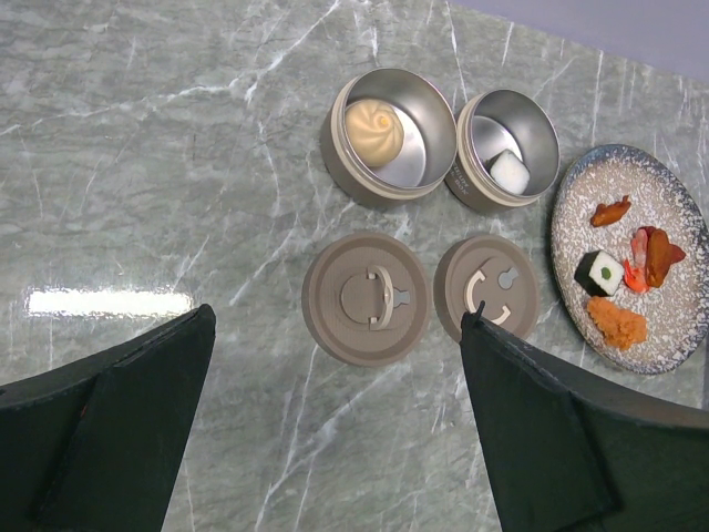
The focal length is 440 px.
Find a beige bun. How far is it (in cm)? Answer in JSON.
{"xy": [374, 131], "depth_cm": 36.8}
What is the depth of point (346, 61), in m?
0.417
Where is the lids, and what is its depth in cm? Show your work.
Position in the image: (366, 299)
Edge pixels: (365, 233), (365, 366)
Size in pixels = 366 − 233 = 133 px
Physical size ≈ 11.3 cm
Depth = focal length × physical size / size in pixels = 440 × 11.3 / 133 = 37.4 cm
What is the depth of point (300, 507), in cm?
34.2
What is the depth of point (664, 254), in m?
0.495
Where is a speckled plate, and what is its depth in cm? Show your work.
Position in the image: (582, 205)
Edge pixels: (629, 146), (629, 369)
Size in pixels = 369 − 146 = 223 px
Physical size ≈ 26.7 cm
Depth = focal length × physical size / size in pixels = 440 × 26.7 / 223 = 52.7 cm
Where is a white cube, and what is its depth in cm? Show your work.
Position in the image: (510, 172)
Edge pixels: (495, 159), (525, 189)
Size in pixels = √((525 − 495)² + (189 − 159)²) = 42 px
Physical size ≈ 4.2 cm
Depth = focal length × physical size / size in pixels = 440 × 4.2 / 42 = 44.0 cm
